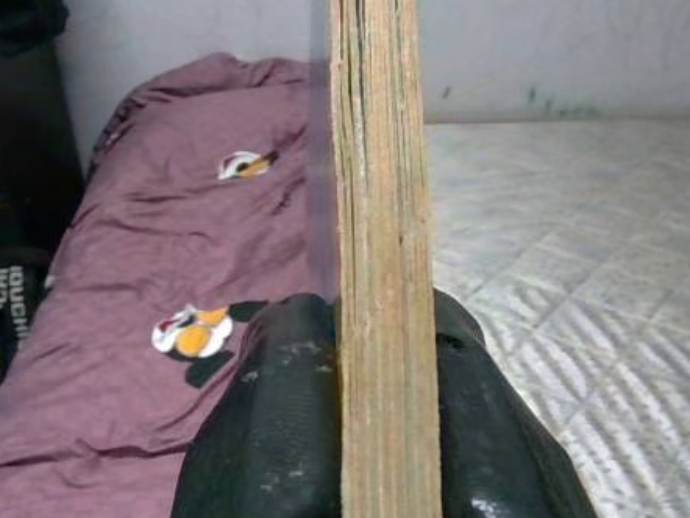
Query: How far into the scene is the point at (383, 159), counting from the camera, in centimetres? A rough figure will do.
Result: ~7 cm
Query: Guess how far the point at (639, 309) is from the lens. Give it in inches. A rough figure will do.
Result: ~31 in
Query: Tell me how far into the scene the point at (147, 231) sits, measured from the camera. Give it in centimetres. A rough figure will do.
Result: ~88 cm
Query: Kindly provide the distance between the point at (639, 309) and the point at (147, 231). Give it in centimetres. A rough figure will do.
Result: ~65 cm
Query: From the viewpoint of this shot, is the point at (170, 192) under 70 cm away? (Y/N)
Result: N
